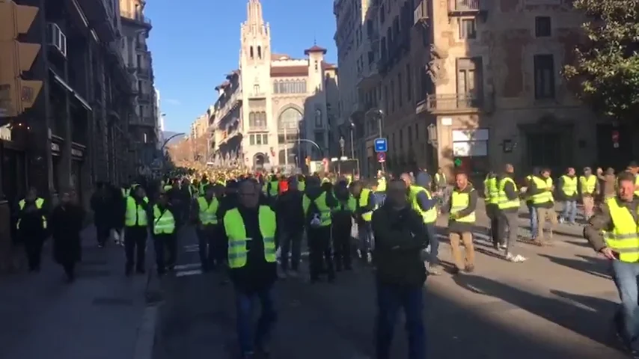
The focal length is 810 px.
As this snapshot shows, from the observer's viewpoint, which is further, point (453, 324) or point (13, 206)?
point (13, 206)

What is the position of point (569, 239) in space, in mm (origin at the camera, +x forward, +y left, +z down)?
(18453, -5732, 1380)

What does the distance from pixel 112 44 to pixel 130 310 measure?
1360 inches

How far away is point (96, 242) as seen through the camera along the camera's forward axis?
22922mm

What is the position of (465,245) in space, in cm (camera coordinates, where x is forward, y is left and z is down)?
(1319, -239, 108)

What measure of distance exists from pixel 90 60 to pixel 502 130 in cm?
1998

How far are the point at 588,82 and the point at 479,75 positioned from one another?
36.7 feet

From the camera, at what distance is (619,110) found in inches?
1136

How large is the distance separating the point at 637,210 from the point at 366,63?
5236 cm

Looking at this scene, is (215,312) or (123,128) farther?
(123,128)

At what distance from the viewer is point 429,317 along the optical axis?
32.1ft

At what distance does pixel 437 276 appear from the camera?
1330 cm

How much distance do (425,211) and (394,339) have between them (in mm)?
4090

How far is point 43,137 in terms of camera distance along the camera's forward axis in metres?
23.1

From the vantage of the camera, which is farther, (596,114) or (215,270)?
(596,114)

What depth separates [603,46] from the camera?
29359 mm

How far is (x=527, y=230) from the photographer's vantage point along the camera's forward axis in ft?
68.1

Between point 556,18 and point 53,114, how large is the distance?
25378 mm

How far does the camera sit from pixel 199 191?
2334 centimetres

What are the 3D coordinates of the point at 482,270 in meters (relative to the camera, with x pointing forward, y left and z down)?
(13.72, -2.78, 1.55)

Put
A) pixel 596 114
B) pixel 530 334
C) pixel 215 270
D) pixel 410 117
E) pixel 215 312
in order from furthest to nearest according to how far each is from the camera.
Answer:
pixel 410 117 → pixel 596 114 → pixel 215 270 → pixel 215 312 → pixel 530 334

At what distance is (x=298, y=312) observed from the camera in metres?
10.7

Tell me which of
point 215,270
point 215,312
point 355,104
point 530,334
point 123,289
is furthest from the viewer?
point 355,104
